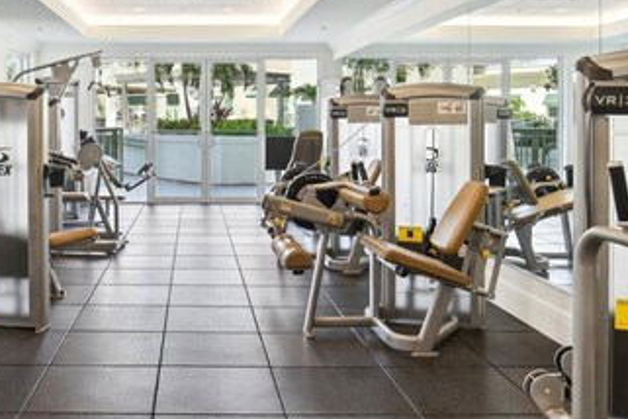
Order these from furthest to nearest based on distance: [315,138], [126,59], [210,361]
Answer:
1. [126,59]
2. [315,138]
3. [210,361]

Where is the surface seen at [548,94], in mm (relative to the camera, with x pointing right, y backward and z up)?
(1935, -6552, 970)

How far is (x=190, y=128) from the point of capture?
39.0 ft

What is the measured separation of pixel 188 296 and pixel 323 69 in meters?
7.39

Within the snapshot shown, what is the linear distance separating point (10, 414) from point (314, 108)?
9572mm

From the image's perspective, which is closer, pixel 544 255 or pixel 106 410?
pixel 106 410

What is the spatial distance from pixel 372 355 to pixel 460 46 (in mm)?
7364

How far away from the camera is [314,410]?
3.28 meters

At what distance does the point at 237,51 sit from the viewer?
11618 millimetres

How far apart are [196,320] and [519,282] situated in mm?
2178

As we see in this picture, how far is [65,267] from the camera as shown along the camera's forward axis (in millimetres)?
6365

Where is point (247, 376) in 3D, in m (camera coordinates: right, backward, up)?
(-0.34, -3.66, -0.83)

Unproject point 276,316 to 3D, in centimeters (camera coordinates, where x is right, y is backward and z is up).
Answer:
(-26, -489, -70)

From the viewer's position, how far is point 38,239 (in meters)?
4.23

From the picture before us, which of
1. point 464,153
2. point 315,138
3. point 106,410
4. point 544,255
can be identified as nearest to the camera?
point 106,410

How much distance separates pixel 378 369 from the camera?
389cm

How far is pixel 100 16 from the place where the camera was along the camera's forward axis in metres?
10.2

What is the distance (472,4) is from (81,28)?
216 inches

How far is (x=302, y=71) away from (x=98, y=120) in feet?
11.3

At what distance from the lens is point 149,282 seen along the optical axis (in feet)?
19.0

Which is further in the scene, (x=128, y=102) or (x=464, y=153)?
(x=128, y=102)

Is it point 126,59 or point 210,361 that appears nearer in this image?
point 210,361

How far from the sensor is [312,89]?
1214cm
